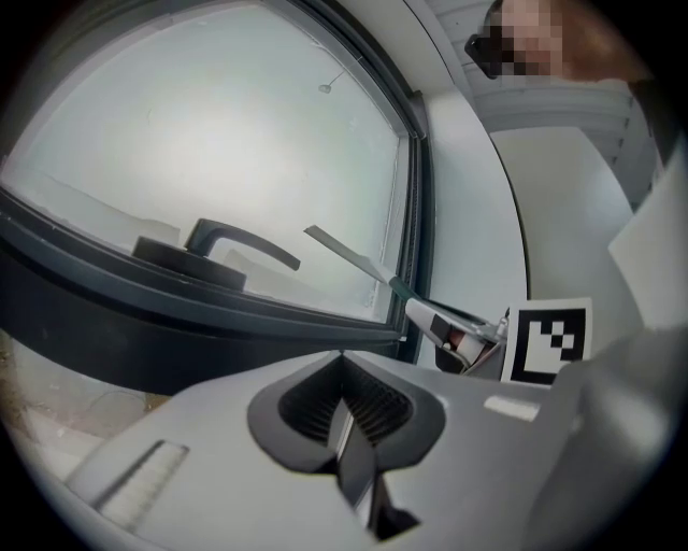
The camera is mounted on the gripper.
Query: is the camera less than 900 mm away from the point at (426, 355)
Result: yes
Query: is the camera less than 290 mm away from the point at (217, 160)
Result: yes
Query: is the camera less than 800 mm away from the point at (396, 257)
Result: yes
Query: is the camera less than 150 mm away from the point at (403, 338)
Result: no
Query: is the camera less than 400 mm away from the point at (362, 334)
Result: yes
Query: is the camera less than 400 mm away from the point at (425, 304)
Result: yes
